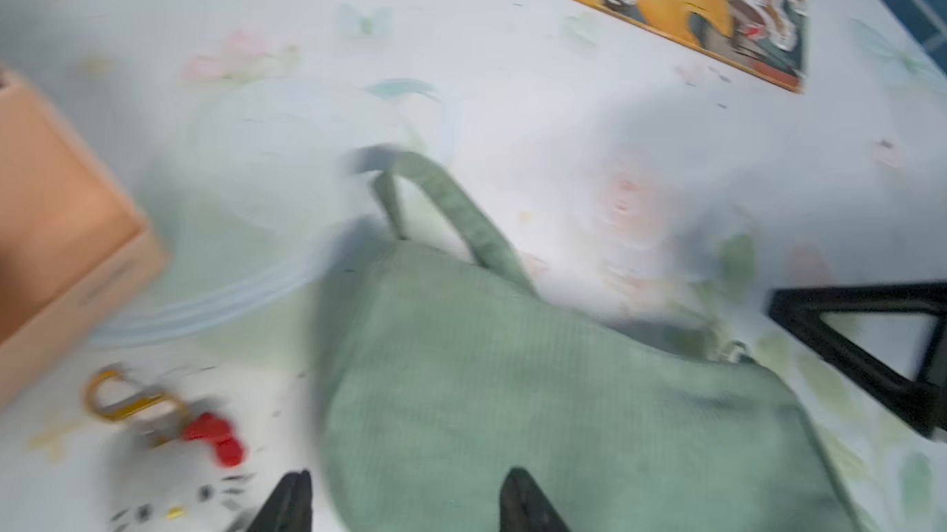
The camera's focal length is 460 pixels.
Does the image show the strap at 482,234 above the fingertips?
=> Yes.
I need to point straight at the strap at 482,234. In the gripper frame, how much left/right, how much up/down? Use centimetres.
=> You'd move 5 cm to the right and 6 cm down.
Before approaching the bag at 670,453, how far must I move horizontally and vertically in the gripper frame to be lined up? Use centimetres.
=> The alignment correction needed for the bag at 670,453 in the gripper's frame is 13 cm to the right and 11 cm down.
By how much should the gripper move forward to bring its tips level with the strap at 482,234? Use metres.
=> 0.21 m in the pointing direction.
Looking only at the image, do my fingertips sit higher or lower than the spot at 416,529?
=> The fingertips are higher in the image.
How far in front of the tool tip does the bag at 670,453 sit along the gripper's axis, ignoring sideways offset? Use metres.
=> Close to 0.09 m.
